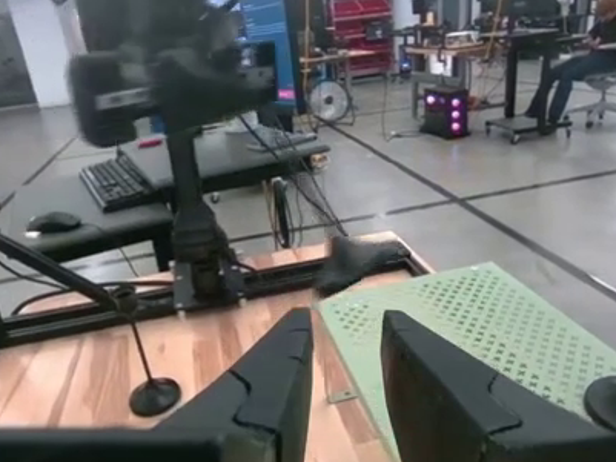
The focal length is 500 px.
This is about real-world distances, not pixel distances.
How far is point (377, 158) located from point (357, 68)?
5.385 ft

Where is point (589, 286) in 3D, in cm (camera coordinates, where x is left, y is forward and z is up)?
(-134.5, 239.3, -26.6)

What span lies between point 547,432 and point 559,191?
12.772 ft

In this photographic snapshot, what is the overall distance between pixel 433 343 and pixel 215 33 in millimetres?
363

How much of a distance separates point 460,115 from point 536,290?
287.8cm

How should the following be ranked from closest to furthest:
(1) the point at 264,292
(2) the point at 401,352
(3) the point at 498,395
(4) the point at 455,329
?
(3) the point at 498,395
(2) the point at 401,352
(4) the point at 455,329
(1) the point at 264,292

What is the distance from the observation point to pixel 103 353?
2.497 ft

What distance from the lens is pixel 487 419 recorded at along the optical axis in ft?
0.202

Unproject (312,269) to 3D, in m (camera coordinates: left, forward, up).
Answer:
(-0.008, 0.936, -0.073)

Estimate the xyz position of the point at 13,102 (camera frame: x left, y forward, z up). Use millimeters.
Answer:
(3409, 5715, 1489)

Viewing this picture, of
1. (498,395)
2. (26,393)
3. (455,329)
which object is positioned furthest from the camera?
(26,393)

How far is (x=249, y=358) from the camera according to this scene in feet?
0.256

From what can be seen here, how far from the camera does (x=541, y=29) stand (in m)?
4.389

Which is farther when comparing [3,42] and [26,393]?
[3,42]

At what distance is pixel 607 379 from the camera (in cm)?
39.8

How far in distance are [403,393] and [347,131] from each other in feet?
18.630

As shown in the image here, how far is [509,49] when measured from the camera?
14.978ft

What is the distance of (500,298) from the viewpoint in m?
0.536

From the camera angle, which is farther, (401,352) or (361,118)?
(361,118)

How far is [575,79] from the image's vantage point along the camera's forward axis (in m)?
4.465

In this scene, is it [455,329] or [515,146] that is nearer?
[455,329]

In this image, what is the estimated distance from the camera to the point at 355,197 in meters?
3.748

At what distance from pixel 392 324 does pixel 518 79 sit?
560.1 cm
